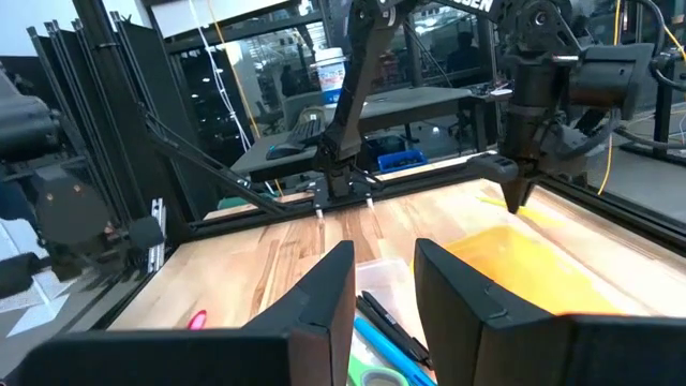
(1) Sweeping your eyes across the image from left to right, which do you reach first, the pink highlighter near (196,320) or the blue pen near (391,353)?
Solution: the pink highlighter
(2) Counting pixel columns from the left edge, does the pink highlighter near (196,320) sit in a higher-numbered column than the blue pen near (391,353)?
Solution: no
